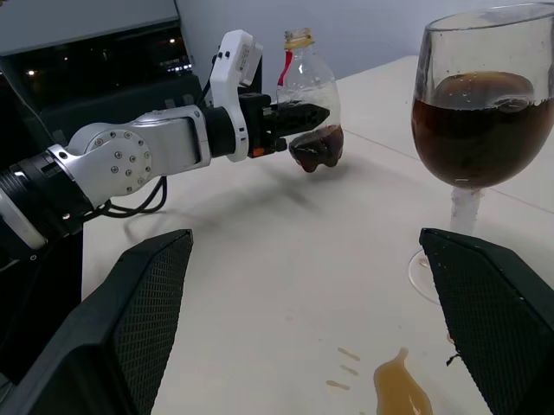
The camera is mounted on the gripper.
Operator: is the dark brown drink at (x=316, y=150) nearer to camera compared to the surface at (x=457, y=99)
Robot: No.
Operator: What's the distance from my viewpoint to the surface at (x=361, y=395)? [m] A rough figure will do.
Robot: 0.20m.
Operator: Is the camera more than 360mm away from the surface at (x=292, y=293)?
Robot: No.
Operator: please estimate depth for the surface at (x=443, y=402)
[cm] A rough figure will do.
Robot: 19cm.
